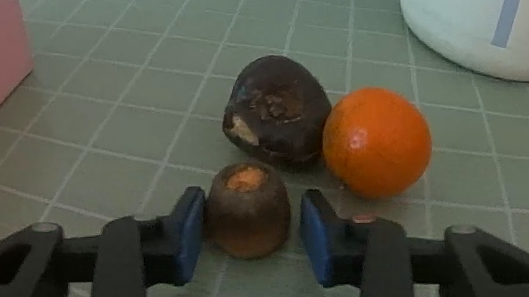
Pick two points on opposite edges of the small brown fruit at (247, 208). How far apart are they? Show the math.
True size ≈ 3.5 cm
Edge pixels: (247, 162), (247, 259)
Size in pixels = 259 - 162 = 97 px
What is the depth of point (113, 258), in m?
0.077
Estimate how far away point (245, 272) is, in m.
0.155
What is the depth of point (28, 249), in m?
0.079
